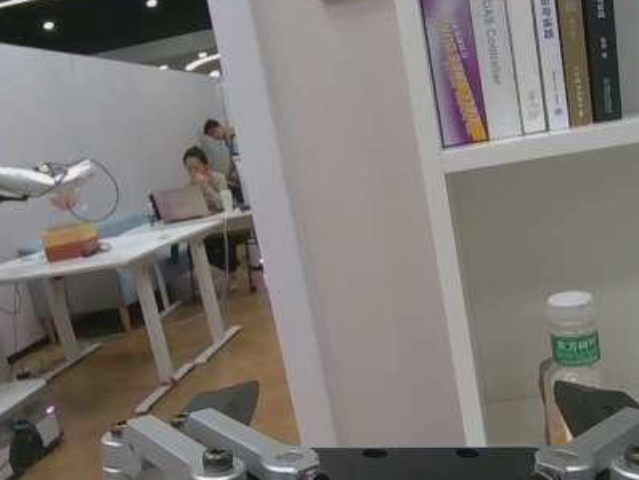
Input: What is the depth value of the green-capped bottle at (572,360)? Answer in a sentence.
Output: The green-capped bottle at (572,360) is at a depth of 52.3 cm.
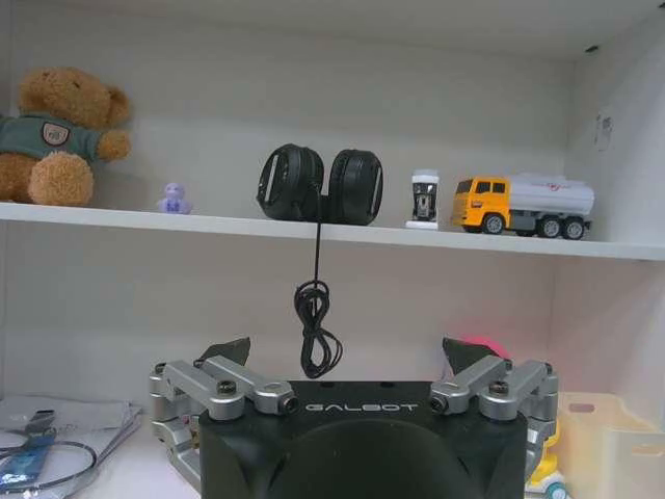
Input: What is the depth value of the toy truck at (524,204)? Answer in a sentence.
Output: The toy truck at (524,204) is at a depth of 59.6 cm.
